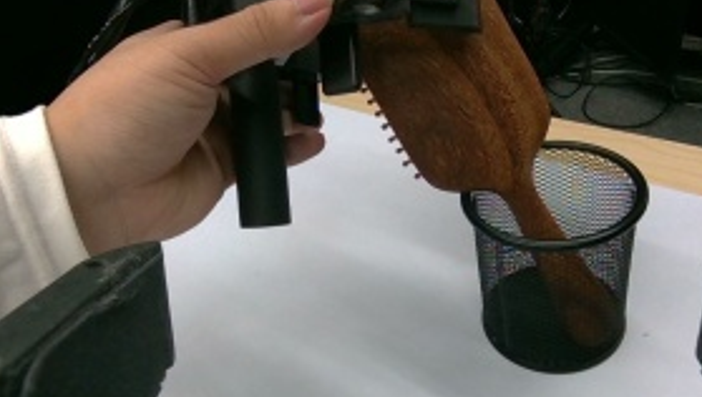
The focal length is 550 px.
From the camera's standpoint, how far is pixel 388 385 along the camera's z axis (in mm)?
312

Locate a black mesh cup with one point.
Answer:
(554, 290)

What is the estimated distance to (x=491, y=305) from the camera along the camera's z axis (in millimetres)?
296

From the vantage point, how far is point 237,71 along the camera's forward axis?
224 millimetres

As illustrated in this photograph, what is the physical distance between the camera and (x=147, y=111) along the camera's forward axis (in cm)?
21.6

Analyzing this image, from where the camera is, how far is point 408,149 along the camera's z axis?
0.909 ft

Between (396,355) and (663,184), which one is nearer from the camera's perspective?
(396,355)

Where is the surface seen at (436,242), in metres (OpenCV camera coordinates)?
(0.064, 0.033, 0.404)

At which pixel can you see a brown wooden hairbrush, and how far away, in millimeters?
(456, 76), 266 millimeters

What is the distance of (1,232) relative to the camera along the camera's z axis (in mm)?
198

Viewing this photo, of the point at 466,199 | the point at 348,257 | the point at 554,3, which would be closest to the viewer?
the point at 466,199

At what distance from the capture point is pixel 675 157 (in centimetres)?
45.4

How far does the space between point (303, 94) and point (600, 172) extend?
16.1 cm

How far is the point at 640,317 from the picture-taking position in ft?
1.014

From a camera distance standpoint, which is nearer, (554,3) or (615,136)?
(615,136)

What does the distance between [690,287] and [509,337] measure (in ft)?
0.400

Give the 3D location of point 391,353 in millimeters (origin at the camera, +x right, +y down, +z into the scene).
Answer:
(25, 95, 332)

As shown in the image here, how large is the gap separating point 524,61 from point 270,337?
23.3cm

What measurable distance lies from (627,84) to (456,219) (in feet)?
5.369
